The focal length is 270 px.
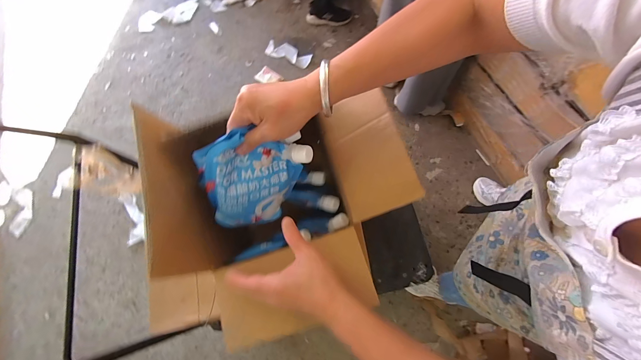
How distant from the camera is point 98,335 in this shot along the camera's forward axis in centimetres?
123.5

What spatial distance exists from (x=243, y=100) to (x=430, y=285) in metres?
1.05

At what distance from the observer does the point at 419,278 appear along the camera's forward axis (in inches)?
39.66

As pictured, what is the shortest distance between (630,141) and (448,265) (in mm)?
1125

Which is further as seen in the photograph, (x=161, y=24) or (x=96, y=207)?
(x=161, y=24)

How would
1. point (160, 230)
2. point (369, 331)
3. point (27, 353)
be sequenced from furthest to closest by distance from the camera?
point (27, 353), point (160, 230), point (369, 331)

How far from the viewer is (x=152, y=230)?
1.136 feet

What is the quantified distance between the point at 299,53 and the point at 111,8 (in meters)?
1.49

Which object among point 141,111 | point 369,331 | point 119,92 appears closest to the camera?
point 369,331

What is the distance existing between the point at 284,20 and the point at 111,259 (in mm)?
1582

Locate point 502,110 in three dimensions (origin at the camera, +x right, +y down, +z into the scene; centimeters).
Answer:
(69.2, -26.3, 103.9)

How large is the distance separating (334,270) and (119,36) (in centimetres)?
210.4

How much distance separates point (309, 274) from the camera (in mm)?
334

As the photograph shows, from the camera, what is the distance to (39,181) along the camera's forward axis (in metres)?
1.46

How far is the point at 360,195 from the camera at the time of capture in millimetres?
429

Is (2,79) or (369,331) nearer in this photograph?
(369,331)

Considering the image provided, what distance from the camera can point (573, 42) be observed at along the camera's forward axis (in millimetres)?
214

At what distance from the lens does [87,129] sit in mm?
1531

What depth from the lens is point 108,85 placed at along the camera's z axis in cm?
161.5

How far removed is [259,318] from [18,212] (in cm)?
179.4

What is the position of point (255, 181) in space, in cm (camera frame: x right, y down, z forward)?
(-9.0, 0.1, 38.1)

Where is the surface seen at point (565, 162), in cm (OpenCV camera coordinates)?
(22.0, -1.6, 24.6)

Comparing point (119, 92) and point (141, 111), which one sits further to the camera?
point (119, 92)
